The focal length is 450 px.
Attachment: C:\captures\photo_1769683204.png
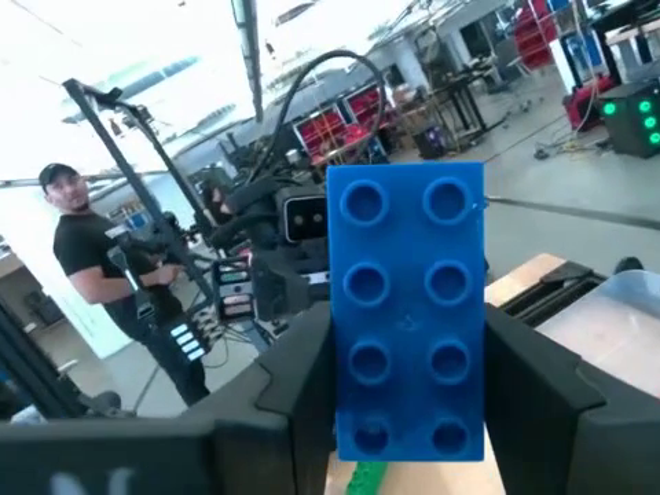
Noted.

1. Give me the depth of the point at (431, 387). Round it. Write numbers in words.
nine centimetres
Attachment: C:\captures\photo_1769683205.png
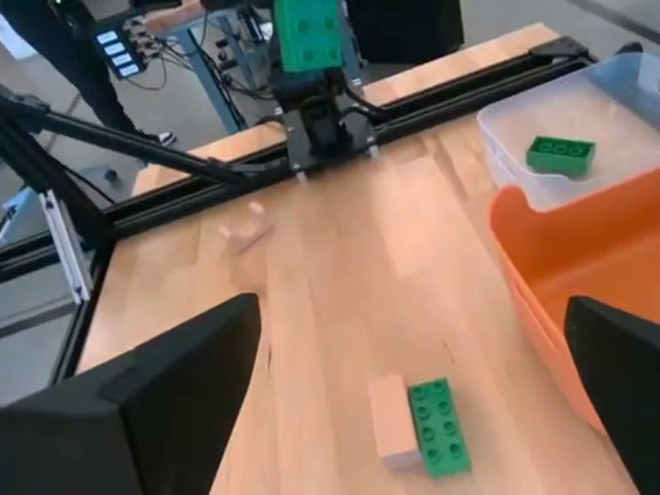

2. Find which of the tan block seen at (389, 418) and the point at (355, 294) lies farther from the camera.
the point at (355, 294)
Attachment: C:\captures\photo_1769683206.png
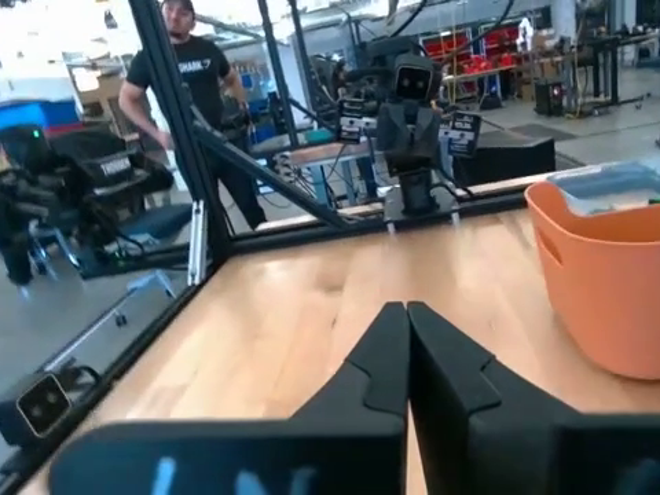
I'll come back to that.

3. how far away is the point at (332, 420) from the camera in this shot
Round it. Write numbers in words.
six centimetres
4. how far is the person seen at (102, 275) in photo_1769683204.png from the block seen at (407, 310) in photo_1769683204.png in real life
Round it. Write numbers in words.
two hundred three centimetres
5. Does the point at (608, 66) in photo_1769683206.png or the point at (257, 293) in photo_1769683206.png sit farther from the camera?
the point at (608, 66) in photo_1769683206.png
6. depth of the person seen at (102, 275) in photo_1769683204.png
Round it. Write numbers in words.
one hundred eighty-nine centimetres
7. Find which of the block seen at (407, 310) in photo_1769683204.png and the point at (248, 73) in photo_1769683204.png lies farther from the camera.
the point at (248, 73) in photo_1769683204.png
